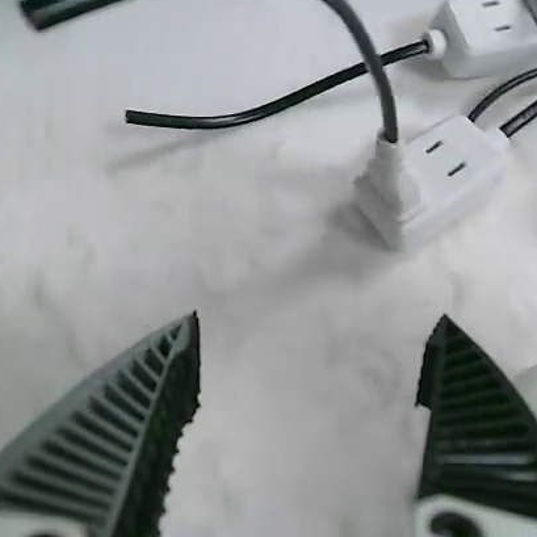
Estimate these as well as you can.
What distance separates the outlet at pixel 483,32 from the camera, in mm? about 227mm
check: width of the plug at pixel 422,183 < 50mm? yes
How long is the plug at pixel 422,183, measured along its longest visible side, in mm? about 50mm
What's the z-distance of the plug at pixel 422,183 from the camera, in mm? about 202mm
